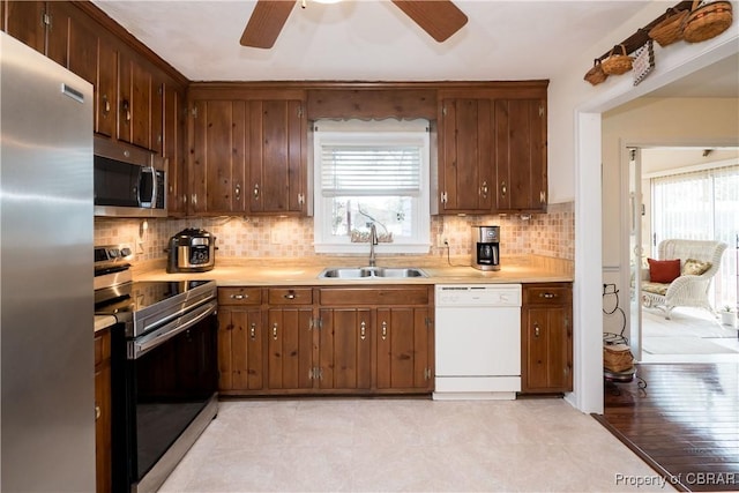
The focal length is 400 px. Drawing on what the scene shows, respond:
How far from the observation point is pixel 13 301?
3.15ft

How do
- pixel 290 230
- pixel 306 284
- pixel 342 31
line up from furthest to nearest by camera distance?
pixel 290 230
pixel 306 284
pixel 342 31

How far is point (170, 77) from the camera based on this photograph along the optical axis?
114 inches

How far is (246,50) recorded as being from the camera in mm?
2615

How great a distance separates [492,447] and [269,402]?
1.56 m

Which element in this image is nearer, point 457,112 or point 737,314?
point 457,112

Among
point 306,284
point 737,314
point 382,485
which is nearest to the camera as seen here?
point 382,485

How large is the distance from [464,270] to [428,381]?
939 millimetres

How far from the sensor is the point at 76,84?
4.01 feet

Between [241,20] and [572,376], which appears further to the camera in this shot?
[572,376]

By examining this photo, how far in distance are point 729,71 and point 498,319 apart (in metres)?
2.60

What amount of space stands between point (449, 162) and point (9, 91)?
9.00 ft

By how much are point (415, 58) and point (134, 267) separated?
249cm

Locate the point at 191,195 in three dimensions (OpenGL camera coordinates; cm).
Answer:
(-143, 41, -320)

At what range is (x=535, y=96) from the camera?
127 inches

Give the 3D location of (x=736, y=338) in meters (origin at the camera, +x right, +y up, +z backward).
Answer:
(4.28, -1.08, -4.64)

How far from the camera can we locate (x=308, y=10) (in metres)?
2.16

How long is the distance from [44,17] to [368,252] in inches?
98.4

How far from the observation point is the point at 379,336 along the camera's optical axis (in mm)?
2889

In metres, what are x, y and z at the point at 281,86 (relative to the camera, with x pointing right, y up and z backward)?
(-0.70, 1.28, -3.16)

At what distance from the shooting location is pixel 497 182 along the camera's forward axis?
3230mm

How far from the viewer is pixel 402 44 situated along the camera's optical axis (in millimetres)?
2539

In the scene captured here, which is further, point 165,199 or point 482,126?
point 482,126
